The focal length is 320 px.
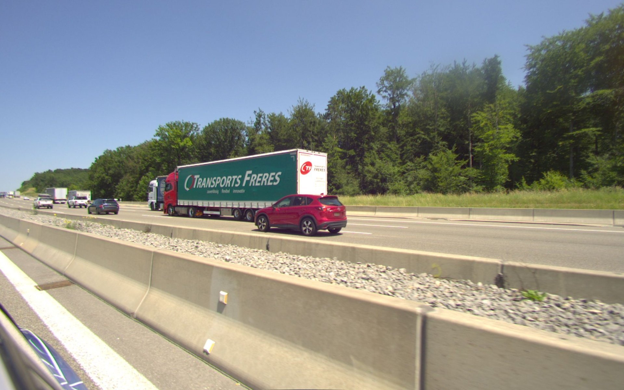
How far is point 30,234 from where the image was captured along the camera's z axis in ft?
31.1

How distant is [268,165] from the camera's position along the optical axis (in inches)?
746

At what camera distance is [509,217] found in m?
19.9

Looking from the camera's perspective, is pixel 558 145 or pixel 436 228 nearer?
pixel 436 228

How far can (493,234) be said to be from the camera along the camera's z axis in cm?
1339

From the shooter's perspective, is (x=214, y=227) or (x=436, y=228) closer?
(x=436, y=228)

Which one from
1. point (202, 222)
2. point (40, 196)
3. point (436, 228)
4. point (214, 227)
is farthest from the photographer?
point (40, 196)

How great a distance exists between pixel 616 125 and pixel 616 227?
157 feet

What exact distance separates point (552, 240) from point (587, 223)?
9213 mm

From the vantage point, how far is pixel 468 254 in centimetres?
823

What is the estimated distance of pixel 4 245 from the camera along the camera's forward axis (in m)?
10.8

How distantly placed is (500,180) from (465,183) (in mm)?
8522

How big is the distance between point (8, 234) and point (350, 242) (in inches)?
495

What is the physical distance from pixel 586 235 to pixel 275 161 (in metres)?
14.5

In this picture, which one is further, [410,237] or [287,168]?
[287,168]

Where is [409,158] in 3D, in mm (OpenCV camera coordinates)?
(20498, -6909, 64802)

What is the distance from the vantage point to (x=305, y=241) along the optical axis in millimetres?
11156

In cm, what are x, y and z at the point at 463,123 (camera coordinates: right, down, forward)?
(2762, -1210, 5735)

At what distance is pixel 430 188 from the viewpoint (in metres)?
46.6

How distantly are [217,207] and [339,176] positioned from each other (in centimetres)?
981

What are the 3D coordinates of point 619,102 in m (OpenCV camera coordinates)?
(47.74, -13.55, 49.51)

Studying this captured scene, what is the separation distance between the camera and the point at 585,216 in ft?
57.7

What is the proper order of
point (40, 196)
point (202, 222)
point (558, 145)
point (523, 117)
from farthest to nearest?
point (523, 117), point (558, 145), point (40, 196), point (202, 222)
